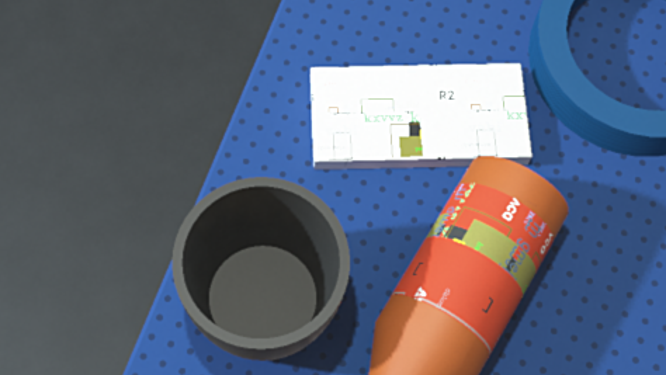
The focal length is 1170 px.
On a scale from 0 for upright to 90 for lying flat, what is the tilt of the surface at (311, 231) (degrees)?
7
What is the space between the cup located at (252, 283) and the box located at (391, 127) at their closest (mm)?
38
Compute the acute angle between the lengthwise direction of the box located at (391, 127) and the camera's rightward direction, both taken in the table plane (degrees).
2
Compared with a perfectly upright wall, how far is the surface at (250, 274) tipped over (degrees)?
90
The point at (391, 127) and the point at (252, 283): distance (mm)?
97
